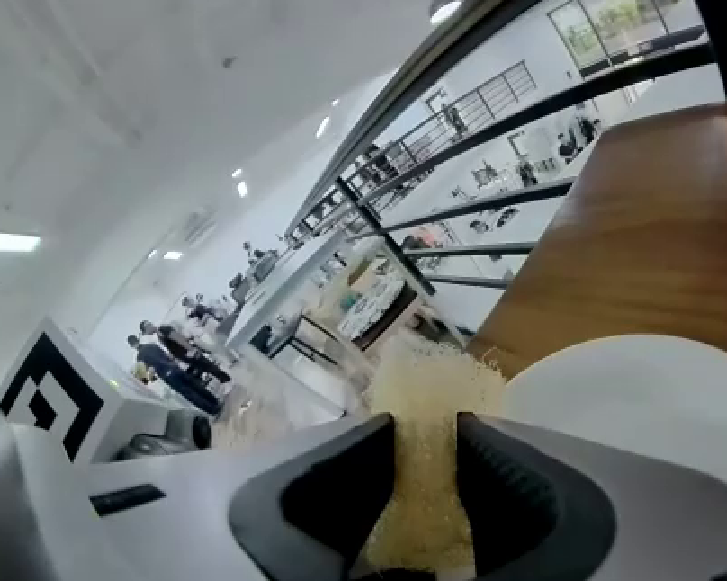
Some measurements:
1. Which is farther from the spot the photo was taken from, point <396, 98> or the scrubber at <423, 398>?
point <396, 98>
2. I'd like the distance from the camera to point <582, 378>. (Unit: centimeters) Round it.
~10 centimeters
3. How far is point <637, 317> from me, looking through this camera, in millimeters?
~99 millimeters
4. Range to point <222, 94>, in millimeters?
~2830 millimeters
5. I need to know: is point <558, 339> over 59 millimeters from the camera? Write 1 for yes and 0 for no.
1
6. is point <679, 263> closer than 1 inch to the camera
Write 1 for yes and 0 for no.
0
